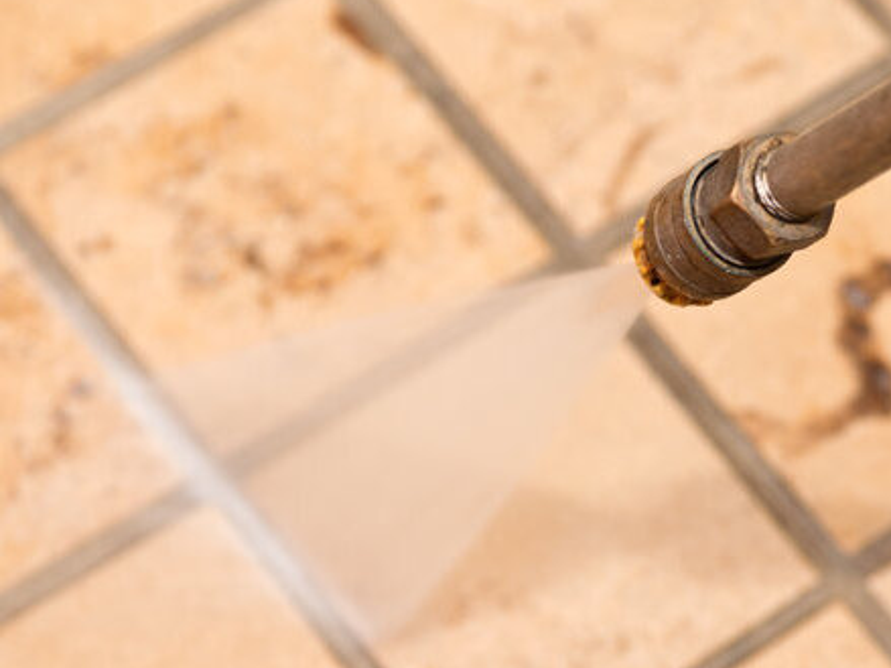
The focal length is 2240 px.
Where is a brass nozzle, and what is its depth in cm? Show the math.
Pixel: (719, 228)
Edges: (642, 275), (792, 137)
Apparent size = sqrt((792 - 642)^2 + (275 - 137)^2) = 204 px
True size: about 5.0 cm
Distance = focal length * true size / apparent size = 2240 * 5.0 / 204 = 54.9 cm
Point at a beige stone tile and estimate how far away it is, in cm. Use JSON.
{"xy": [589, 583], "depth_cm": 68.9}
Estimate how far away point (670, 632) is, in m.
0.687
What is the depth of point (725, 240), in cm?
54.1
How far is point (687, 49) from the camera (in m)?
0.745
